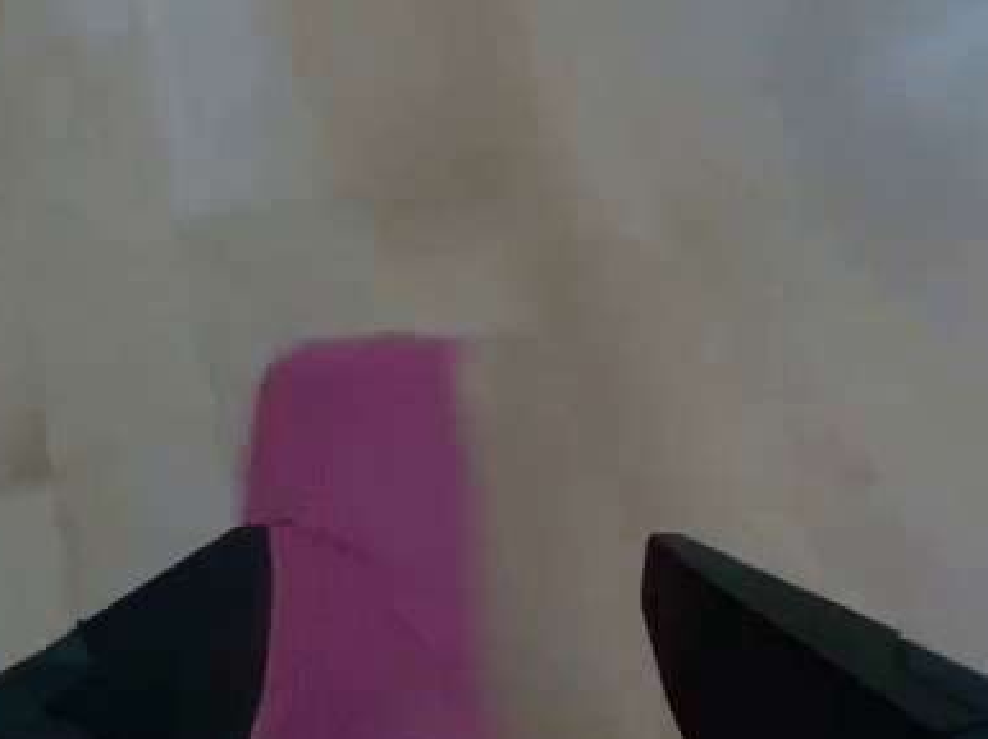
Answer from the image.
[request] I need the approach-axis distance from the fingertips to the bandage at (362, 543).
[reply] 7.5 cm.
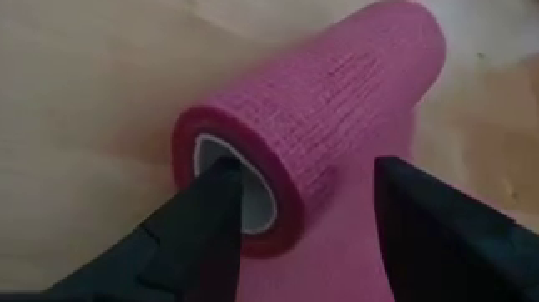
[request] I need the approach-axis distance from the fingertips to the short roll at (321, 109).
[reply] 1.8 cm.
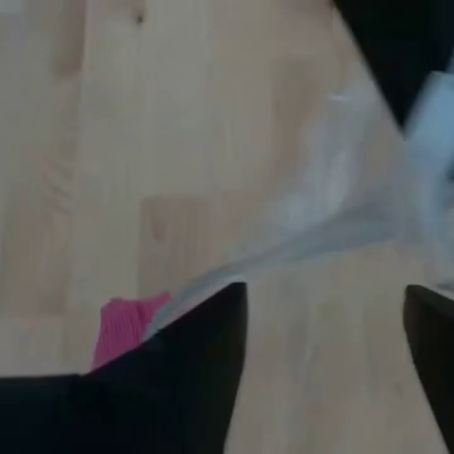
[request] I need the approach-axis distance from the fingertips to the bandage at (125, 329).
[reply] 10.2 cm.
